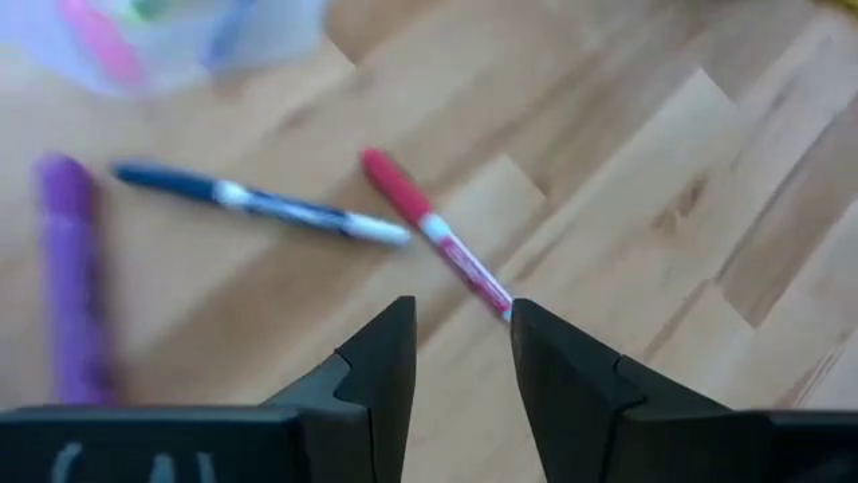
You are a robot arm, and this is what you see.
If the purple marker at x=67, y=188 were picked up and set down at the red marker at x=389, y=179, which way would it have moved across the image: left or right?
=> Right.
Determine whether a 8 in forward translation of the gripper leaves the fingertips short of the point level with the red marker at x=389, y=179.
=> Nope.
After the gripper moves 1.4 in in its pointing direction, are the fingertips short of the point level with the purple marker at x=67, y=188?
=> Yep.
